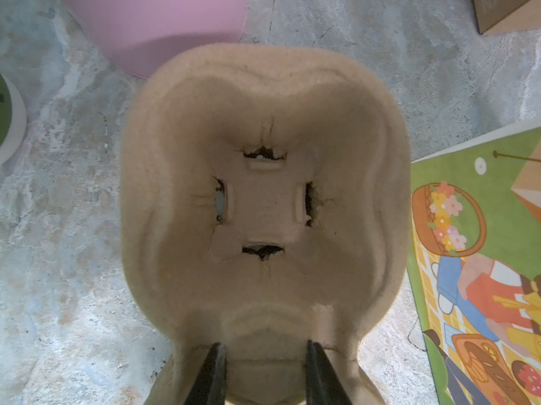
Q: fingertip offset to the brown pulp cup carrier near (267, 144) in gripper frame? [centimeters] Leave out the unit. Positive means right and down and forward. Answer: 0.2, -6.0, 5.9
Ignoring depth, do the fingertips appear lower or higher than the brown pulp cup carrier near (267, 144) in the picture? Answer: lower
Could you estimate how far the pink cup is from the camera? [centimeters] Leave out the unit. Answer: 11.2
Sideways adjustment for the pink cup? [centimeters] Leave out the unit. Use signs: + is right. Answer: -5.2
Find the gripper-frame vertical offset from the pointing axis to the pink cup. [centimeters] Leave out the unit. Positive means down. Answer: -10.6
